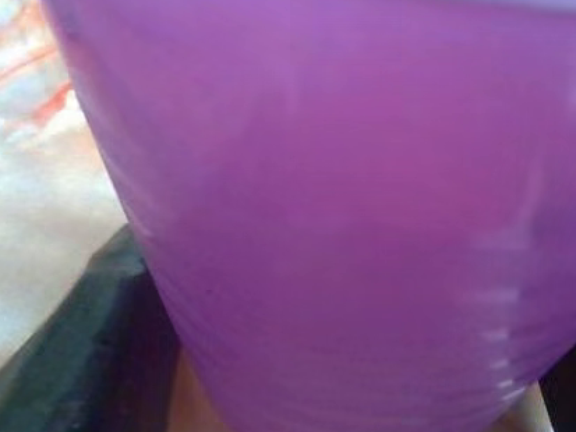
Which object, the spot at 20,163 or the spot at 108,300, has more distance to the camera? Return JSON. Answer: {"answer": "spot at 20,163"}
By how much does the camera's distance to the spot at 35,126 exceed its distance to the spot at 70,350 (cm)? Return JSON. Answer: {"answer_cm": 9.4}
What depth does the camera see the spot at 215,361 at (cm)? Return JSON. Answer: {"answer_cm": 6.2}
